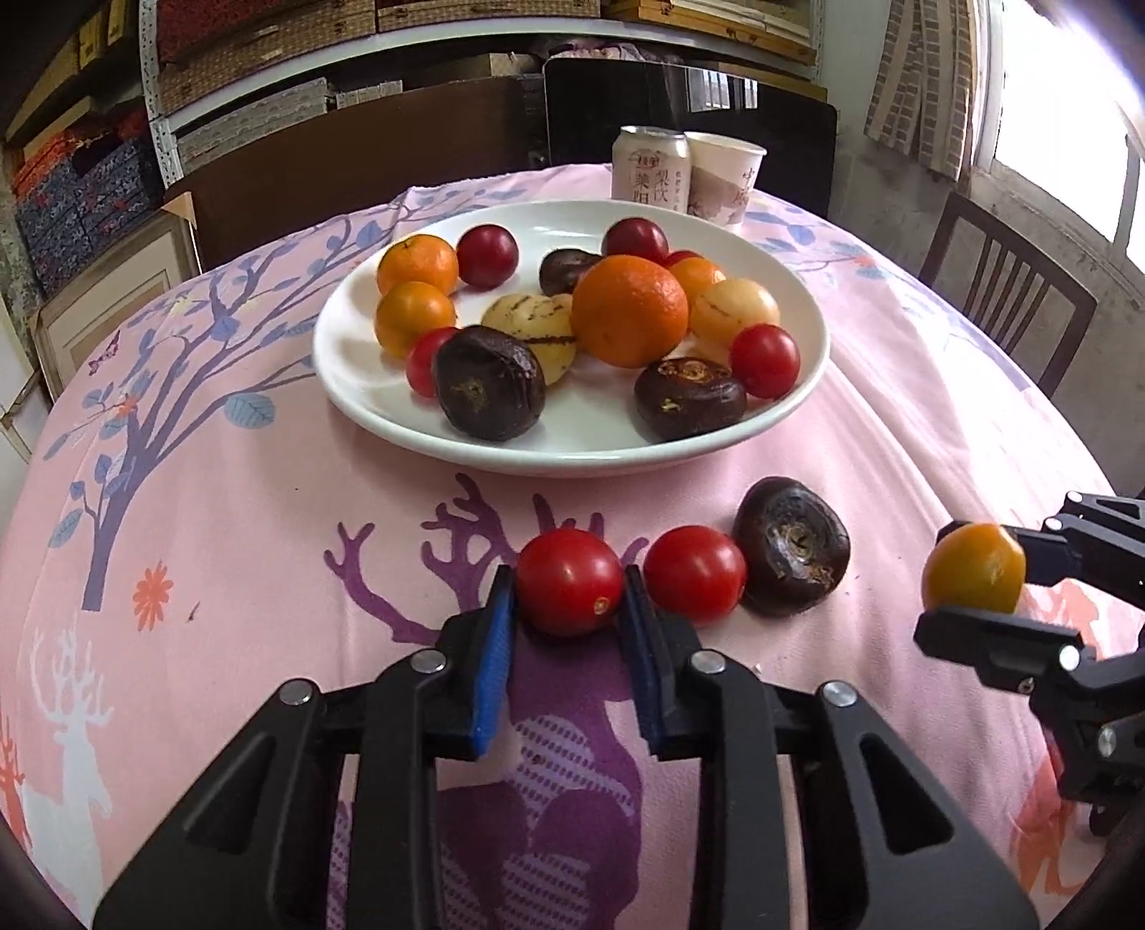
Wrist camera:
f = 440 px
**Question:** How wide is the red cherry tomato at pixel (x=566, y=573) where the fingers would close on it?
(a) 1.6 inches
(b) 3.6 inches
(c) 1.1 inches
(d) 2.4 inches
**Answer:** c

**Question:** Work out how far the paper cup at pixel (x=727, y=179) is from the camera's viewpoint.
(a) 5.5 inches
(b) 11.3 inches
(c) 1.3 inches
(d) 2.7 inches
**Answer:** b

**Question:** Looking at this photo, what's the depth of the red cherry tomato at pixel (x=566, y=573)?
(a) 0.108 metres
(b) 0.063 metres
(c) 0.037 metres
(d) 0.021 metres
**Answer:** a

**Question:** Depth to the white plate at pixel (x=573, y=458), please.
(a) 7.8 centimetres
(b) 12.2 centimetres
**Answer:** b

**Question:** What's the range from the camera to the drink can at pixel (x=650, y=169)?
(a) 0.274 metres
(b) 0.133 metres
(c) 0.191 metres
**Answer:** a

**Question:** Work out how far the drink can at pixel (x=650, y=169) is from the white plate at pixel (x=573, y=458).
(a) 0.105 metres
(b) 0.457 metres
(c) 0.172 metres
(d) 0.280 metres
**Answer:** d

